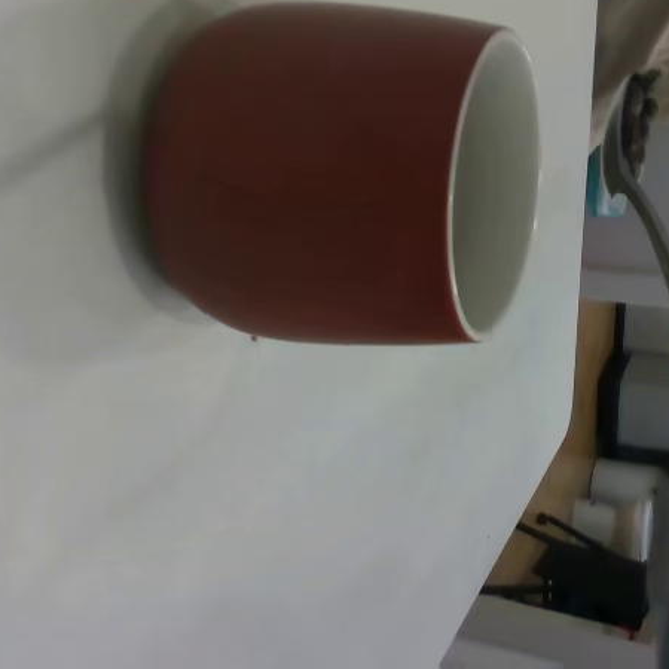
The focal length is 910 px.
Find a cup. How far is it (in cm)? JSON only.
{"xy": [342, 152], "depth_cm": 20.5}
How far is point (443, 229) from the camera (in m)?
0.199
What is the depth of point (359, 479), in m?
0.397
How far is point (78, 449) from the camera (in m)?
0.233
